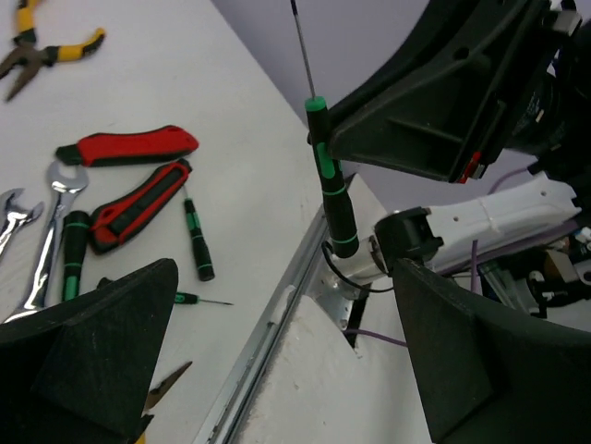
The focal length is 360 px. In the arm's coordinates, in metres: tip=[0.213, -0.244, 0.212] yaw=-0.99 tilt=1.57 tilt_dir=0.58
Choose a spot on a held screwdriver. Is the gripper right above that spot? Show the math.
Held screwdriver: at (332, 194)
Spot straight below the gripper: (84, 378)
Error right in the image ≈ 0.024 m
Error up in the image ≈ 0.050 m
Image right, in the arm's axes = (cos(yaw), sin(yaw)) = (cos(-0.99), sin(-0.99)) = (0.549, -0.836)
Image up, in the arm's axes = (-sin(yaw), cos(yaw)) = (0.836, 0.549)
Move = error right * image right + error up * image up = 0.024 * (0.549, -0.836) + 0.050 * (0.836, 0.549) = (0.055, 0.007) m
Goal = tip + move = (0.213, -0.244) + (0.055, 0.007) = (0.268, -0.237) m
Length of the move = sqrt(0.055^2 + 0.007^2) = 0.055 m
Lined up (within 0.02 m)? 0.055 >= 0.02, so no
